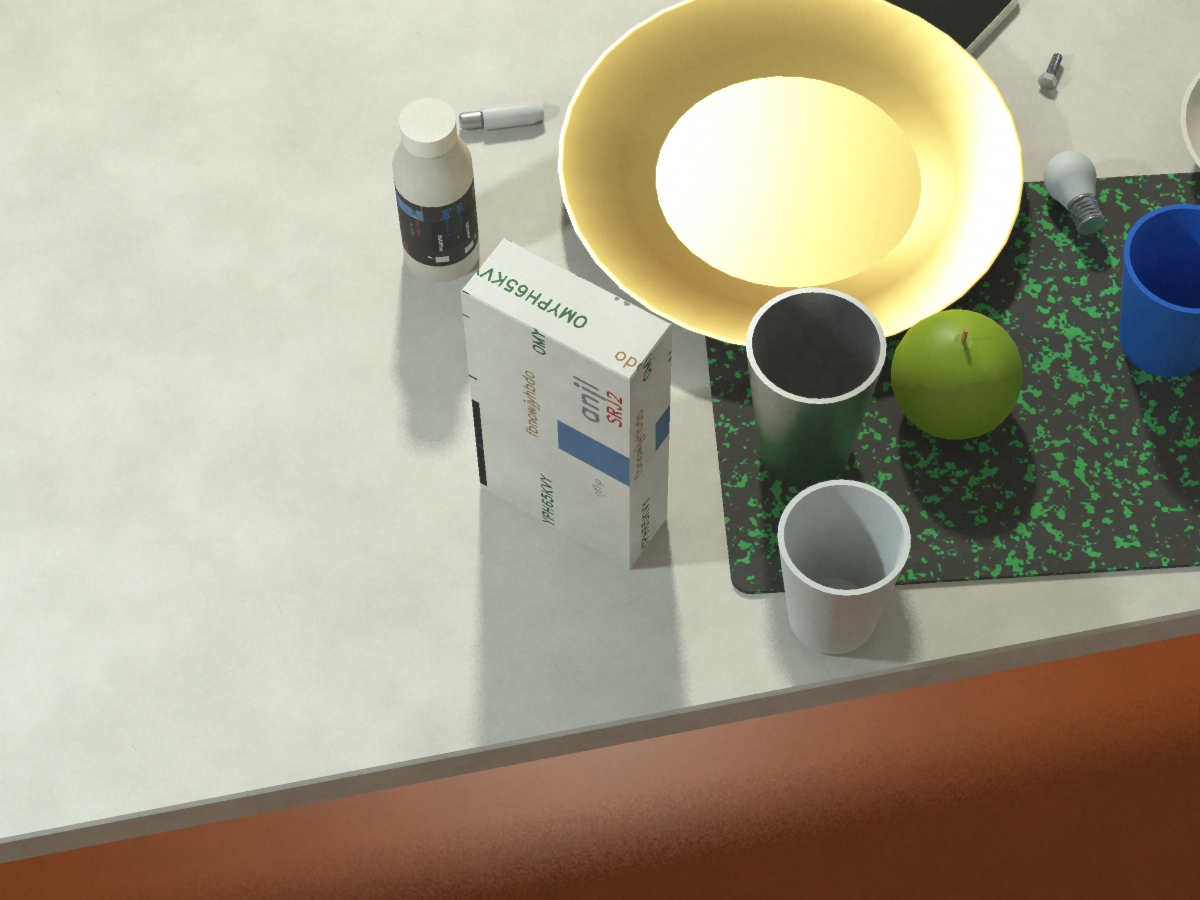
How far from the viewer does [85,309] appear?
4.523 ft

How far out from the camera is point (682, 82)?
4.743 ft

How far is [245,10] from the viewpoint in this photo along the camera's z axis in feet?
4.899

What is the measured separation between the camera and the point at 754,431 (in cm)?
132.9

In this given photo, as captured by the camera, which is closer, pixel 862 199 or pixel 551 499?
pixel 551 499

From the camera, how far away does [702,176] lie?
1415 millimetres

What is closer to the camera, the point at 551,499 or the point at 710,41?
the point at 551,499

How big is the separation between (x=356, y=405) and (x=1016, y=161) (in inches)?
15.68

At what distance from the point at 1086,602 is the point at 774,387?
205 millimetres

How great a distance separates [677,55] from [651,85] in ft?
0.086

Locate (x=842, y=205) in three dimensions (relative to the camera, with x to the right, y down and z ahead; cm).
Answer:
(13.9, -14.0, 140.3)

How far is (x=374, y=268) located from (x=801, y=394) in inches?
10.13

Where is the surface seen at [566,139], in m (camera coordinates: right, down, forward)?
(-0.019, -0.178, 1.406)

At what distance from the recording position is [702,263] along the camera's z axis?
1.382 metres

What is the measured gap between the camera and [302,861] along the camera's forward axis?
1960mm

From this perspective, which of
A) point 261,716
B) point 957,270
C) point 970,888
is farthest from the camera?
point 970,888

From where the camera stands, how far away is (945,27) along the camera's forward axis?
1470 mm
